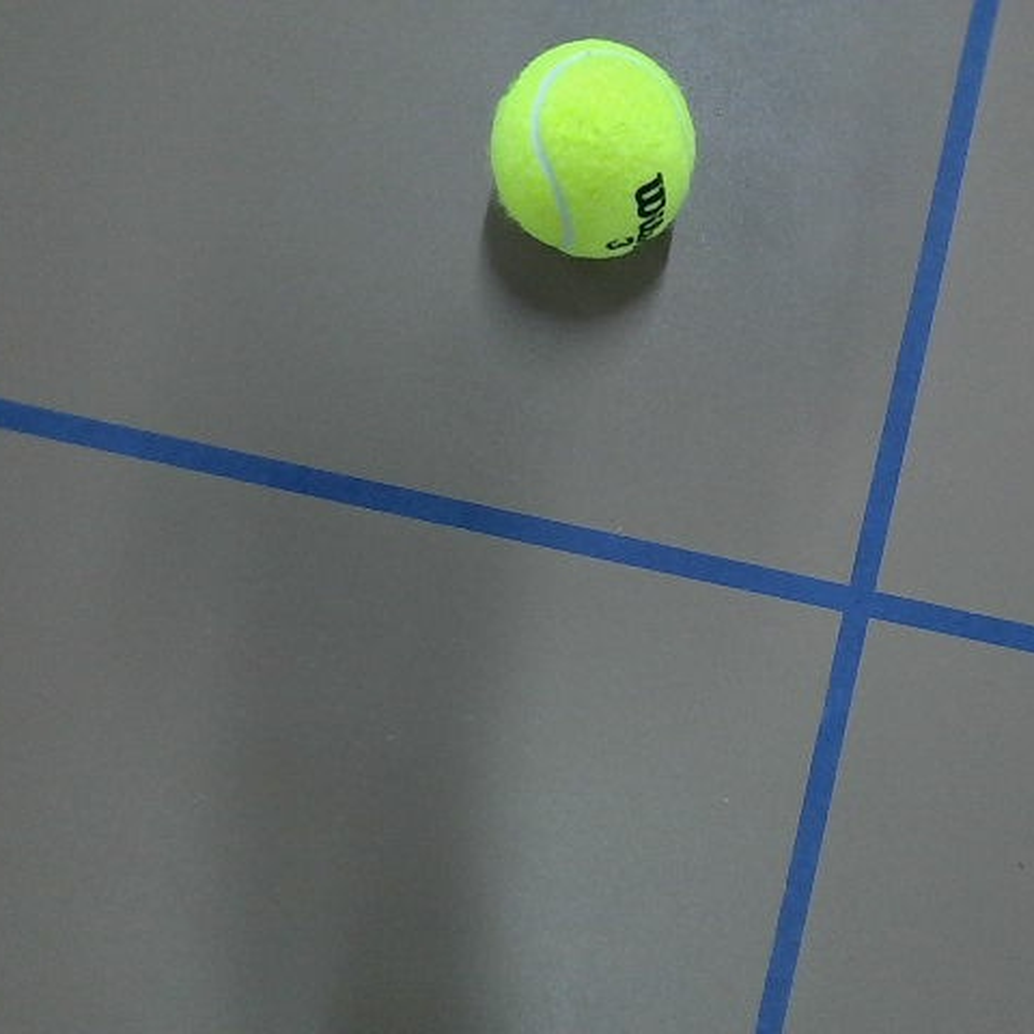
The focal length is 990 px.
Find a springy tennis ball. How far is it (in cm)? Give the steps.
Location: (595, 141)
Edge pixels: (492, 148), (694, 148)
Apparent size = 694 - 492 = 202 px
Real size ≈ 6.5 cm
Distance from the camera = focal length · real size / apparent size = 990 · 6.5 / 202 = 31.9 cm
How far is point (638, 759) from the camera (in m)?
0.364
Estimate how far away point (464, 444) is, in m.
0.362
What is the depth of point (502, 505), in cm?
36.2
